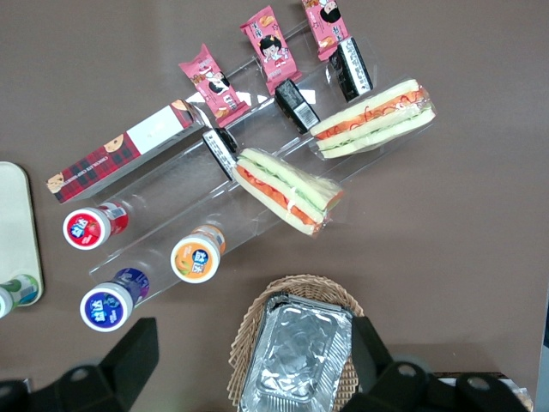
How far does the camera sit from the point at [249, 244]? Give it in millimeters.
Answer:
~612 millimeters
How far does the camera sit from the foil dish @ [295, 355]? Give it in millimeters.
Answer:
~581 millimeters
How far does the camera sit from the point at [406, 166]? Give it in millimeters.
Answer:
~599 millimeters
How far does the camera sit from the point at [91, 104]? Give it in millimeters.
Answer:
~572 millimeters
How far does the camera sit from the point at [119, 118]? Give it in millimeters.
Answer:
~576 millimeters
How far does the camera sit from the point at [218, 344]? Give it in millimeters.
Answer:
~638 millimeters
